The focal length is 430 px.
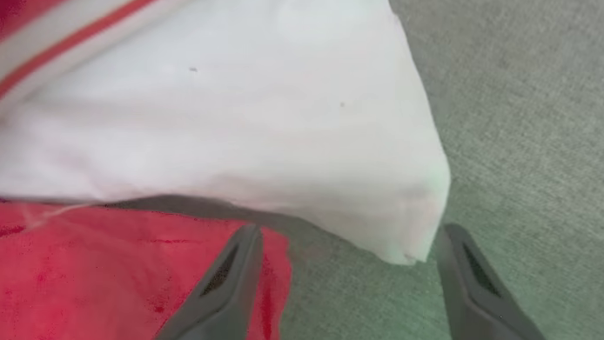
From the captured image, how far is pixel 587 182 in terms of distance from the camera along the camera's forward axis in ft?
0.503

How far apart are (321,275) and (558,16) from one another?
14.0 cm

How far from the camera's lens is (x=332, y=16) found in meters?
0.159

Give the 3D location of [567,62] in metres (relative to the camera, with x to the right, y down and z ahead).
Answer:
(0.106, -0.043, 0.161)

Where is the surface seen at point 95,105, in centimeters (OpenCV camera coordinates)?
(-7.1, -2.2, 15.3)

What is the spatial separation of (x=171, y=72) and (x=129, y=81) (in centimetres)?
1.5

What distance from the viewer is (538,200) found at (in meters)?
0.154

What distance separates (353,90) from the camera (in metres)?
0.150

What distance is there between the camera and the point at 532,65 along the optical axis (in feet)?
0.530

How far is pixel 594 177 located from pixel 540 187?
0.87 inches

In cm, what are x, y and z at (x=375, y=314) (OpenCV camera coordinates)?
(2.6, 5.2, 15.3)

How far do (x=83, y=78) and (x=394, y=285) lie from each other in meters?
0.131

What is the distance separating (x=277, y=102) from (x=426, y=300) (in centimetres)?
8.9

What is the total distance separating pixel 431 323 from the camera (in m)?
0.150

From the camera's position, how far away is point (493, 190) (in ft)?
0.510

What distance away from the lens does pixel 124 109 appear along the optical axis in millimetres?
155

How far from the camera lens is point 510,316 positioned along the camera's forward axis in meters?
0.076
